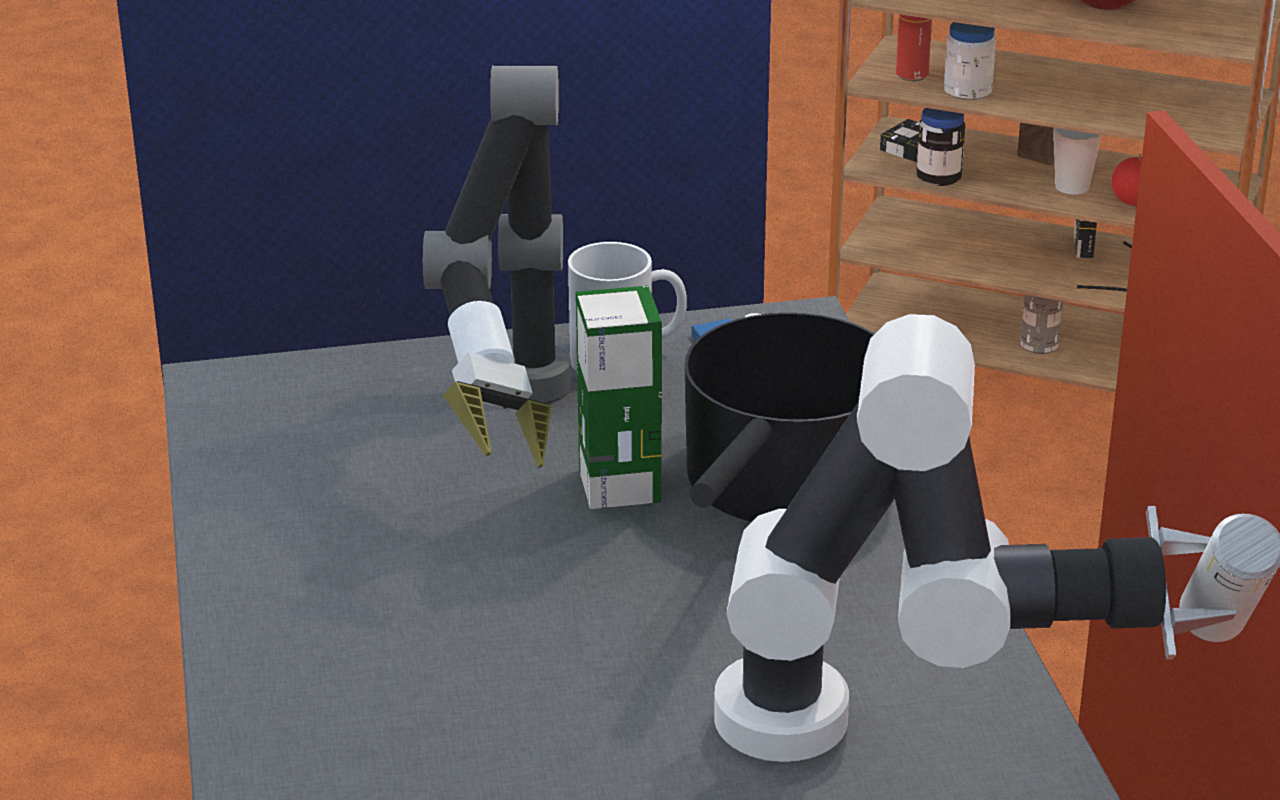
Depth reading at the pot at 771,385, in metres?
Answer:
2.38 m
How far does the can at 1233,573 sit from the box at 619,396, in metres?
Answer:
0.63 m
Who is nearer to the camera, the spot at 687,321 or the box at 619,396?
Answer:
The box at 619,396
The can at 1233,573 and the spot at 700,467: how much farther off is the second one, in metres?
Answer:
0.47 m
how far is the pot at 771,385 from the spot at 1265,569 in real life
I need it in metres.
Answer:
0.69 m
Estimate the distance between the camera and the spot at 1265,569. I need it in metres.
Answer:
1.79 m
The spot at 565,287 — depth, in metres?
Answer:
2.94 m
Compute the depth difference, the spot at 1263,43 minus the spot at 463,95. I need it in metres.
Answer:
0.82 m
